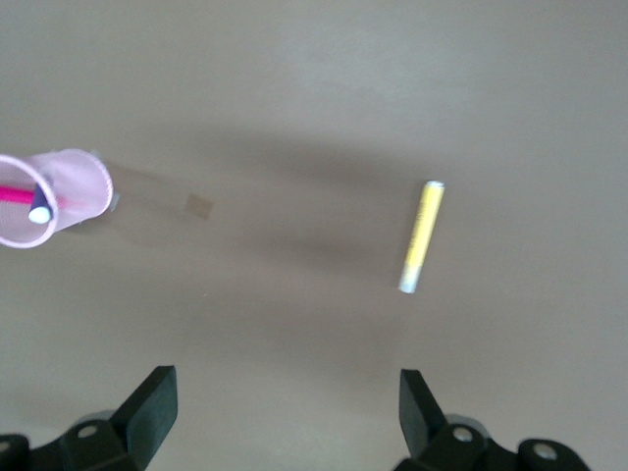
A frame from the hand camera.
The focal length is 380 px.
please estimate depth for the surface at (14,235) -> Around 37.4 cm.
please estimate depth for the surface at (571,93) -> Around 37.7 cm.
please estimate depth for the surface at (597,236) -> Around 42.2 cm.
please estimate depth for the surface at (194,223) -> Around 45.2 cm.
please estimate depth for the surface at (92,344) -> Around 52.2 cm.
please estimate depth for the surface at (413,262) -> Around 44.1 cm.
